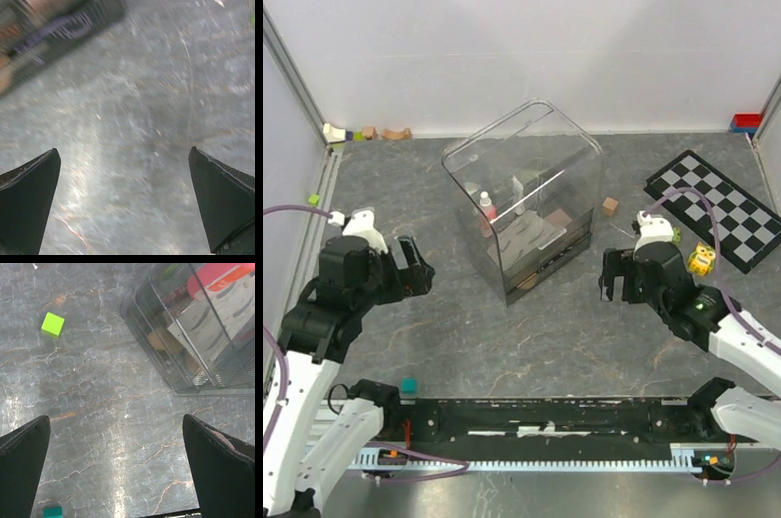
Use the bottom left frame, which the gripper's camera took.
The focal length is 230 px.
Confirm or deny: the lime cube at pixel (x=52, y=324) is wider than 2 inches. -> nope
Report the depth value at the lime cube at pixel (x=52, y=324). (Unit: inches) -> 12.1 inches
